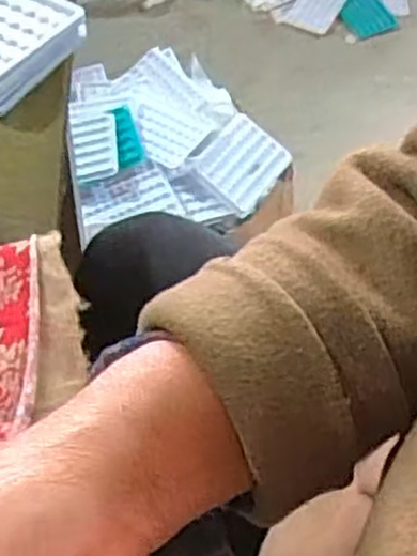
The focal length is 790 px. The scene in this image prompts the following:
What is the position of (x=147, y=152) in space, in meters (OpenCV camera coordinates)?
(-0.074, -0.151, 0.951)

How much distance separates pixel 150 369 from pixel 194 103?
0.808 meters

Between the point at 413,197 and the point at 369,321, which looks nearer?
the point at 369,321

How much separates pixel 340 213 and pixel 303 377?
0.252 feet

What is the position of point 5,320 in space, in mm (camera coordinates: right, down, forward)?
(-99, 21, 384)

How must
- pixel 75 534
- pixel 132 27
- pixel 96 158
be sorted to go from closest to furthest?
pixel 75 534 < pixel 96 158 < pixel 132 27

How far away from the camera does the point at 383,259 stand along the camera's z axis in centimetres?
29.6

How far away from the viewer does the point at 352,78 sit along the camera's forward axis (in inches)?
64.51

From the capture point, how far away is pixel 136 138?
3.146ft

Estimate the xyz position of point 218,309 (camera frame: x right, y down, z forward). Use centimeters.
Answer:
(0.3, 1.1, 26.9)

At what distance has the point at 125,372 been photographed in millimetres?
258

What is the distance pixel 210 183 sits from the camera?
983 mm

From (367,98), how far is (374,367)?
1458 millimetres

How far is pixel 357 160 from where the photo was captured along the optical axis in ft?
1.083

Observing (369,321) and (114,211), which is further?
(114,211)

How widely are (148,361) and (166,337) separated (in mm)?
14

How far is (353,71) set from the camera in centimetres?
164.3

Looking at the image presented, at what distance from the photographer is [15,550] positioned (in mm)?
215

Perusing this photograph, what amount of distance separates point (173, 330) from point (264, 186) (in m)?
0.752

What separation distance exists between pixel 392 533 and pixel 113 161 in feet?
2.432

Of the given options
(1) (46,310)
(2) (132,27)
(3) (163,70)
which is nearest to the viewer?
(1) (46,310)

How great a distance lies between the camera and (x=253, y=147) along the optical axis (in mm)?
1022
